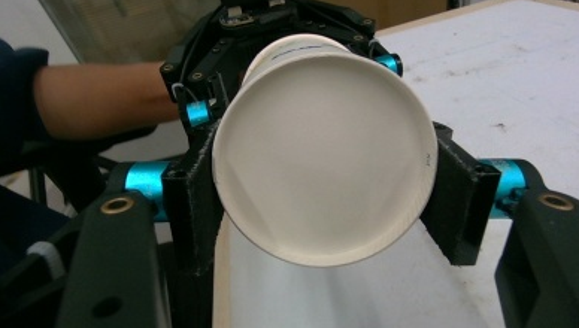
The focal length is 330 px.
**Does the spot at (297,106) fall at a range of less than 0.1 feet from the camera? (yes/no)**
no

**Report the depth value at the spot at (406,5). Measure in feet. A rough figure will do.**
6 feet

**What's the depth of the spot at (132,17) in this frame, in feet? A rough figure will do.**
5 feet

